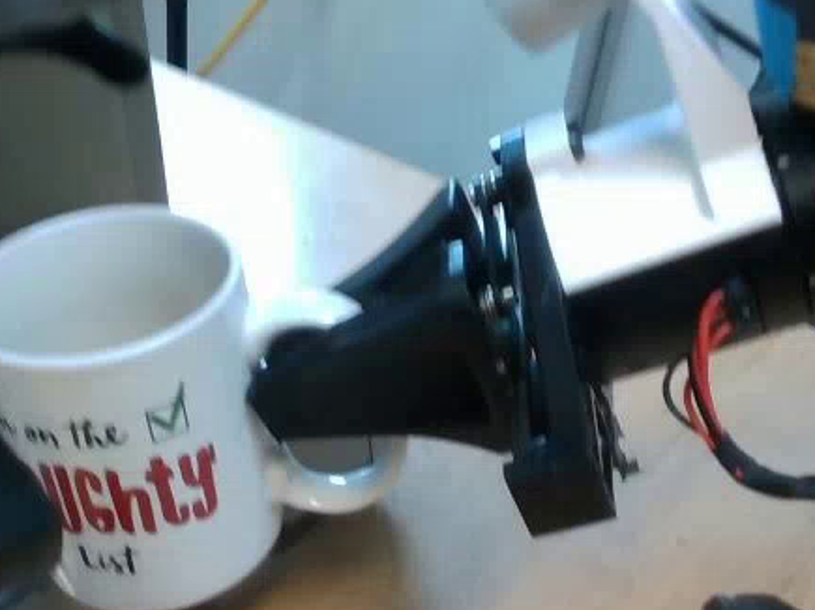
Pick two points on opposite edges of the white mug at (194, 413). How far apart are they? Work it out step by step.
Actual size ~ 11.7 cm
Endpoints: (105, 208), (258, 560)
Apparent size = sqrt((258 - 105)**2 + (560 - 208)**2) = 384 px
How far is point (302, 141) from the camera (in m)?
0.765
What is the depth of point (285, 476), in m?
0.345
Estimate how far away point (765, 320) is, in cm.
27.9
